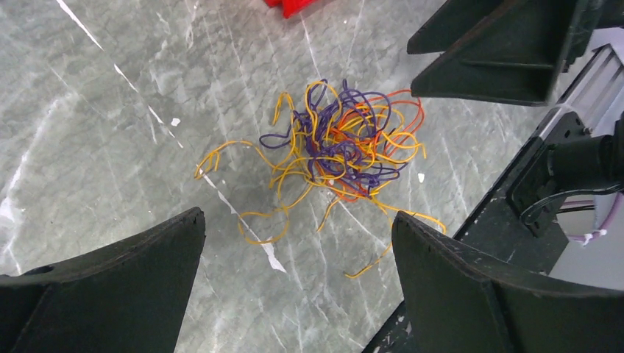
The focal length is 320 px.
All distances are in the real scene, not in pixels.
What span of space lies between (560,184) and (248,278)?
1.288 ft

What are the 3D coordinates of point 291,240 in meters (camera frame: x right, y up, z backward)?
(-0.017, -0.054, -0.274)

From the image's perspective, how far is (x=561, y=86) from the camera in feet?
1.524

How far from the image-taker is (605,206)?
45.3cm

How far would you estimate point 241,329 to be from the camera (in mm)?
248

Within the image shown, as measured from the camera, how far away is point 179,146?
25.1 cm

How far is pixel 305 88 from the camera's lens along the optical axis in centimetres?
30.1

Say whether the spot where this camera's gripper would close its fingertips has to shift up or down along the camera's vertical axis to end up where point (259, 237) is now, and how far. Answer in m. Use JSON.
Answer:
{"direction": "down", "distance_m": 0.031}

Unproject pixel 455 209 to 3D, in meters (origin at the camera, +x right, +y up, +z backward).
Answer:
(0.159, -0.034, -0.349)

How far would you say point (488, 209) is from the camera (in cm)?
36.7

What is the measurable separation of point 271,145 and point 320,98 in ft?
0.230

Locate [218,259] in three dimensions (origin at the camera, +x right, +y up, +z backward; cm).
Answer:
(-7.3, -6.4, -25.0)

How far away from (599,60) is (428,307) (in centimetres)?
63.6

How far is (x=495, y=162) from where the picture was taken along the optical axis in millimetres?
384

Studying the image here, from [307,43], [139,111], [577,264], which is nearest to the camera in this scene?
[139,111]

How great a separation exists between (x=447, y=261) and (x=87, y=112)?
0.842ft

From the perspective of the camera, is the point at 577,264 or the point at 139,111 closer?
the point at 139,111

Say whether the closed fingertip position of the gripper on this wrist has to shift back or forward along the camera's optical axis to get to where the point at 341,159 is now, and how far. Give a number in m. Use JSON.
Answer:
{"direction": "forward", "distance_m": 0.117}

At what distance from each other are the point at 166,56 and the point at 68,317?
241 mm

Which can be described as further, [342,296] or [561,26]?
[342,296]

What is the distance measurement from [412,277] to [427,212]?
0.230 metres

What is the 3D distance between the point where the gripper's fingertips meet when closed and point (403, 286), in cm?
5.5

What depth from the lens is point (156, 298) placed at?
0.102 metres

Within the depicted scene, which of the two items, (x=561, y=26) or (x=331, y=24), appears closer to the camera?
(x=561, y=26)

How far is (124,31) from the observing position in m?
0.248

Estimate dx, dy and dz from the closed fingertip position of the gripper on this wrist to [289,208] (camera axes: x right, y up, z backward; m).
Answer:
(-0.013, -0.009, -0.128)

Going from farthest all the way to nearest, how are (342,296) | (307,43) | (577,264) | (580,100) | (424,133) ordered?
(580,100), (577,264), (424,133), (307,43), (342,296)
